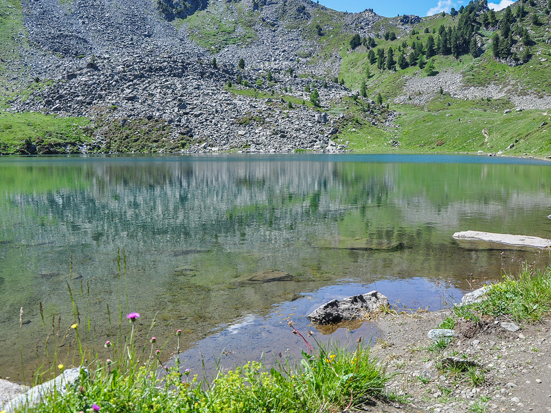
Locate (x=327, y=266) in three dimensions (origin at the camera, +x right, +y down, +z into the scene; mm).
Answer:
(2113, 2447, 15425)

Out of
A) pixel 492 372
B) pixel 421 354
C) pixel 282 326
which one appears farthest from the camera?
pixel 282 326

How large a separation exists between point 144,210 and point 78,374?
2249 centimetres

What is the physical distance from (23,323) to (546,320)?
12712 mm

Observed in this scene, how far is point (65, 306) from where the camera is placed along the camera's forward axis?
11.2m

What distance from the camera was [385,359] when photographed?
27.1 feet

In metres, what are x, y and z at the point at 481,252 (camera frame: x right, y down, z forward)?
(9.13, 2.04, 17.05)

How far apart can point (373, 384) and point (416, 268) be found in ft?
32.4

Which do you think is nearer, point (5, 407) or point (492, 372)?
point (5, 407)

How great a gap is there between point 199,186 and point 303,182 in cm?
1253

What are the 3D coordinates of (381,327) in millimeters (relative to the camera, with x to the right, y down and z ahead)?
(2812, 3223, 10150)

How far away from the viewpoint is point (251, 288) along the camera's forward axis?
12.9 metres

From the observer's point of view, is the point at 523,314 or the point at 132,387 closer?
the point at 132,387

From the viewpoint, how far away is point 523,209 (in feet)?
89.5

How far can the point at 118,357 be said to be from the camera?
7531 mm

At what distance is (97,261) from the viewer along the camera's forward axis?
15714 millimetres

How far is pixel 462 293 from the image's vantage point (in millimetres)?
12453

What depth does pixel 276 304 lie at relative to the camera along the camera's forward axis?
458 inches

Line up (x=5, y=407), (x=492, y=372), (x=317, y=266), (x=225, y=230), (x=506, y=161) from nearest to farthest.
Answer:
(x=5, y=407) → (x=492, y=372) → (x=317, y=266) → (x=225, y=230) → (x=506, y=161)

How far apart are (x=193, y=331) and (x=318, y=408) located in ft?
16.5

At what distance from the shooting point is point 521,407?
5680 millimetres

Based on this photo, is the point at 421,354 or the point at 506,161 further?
the point at 506,161

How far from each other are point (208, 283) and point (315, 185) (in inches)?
1197
